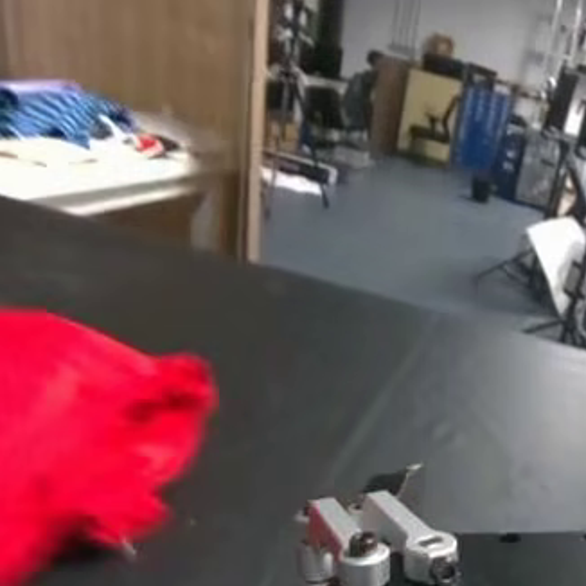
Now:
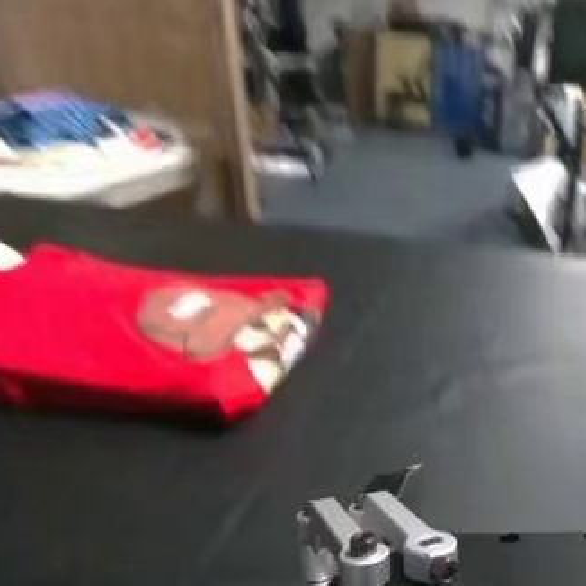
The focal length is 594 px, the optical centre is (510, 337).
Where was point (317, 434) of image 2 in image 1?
[256, 513]
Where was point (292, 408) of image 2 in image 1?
[226, 468]
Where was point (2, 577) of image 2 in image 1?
out of view
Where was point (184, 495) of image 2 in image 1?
out of view
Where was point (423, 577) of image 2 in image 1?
on the gripper
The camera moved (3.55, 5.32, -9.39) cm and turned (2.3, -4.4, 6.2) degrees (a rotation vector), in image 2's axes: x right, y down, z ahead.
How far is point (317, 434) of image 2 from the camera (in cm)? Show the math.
Match in image 1: (256, 513)
Lens distortion: small
With the camera's turn undone = (256, 513) rotated by (-2.3, 4.4, -6.2) degrees = (326, 558)
Parallax in y = 558 - 434 = 124 px
Pixels from centre = 558 - 337 = 221 px
Depth = (focal length * move down - pixels from centre * move ahead) / parallax = (594 * 5.32 - 221 * (-9.39)) / 124 = (3160.08 - (-2075.19)) / 124 = 5235.27 / 124 = 42.2 cm
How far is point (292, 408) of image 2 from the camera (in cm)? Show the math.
Match in image 1: (226, 468)
Lens distortion: small
With the camera's turn undone = (226, 468) rotated by (-2.3, 4.4, -6.2) degrees = (294, 516)
Parallax in y = 516 - 408 = 108 px
Pixels from centre = 516 - 337 = 179 px
Depth = (focal length * move down - pixels from centre * move ahead) / parallax = (594 * 5.32 - 179 * (-9.39)) / 108 = (3160.08 - (-1680.81)) / 108 = 4840.89 / 108 = 44.8 cm
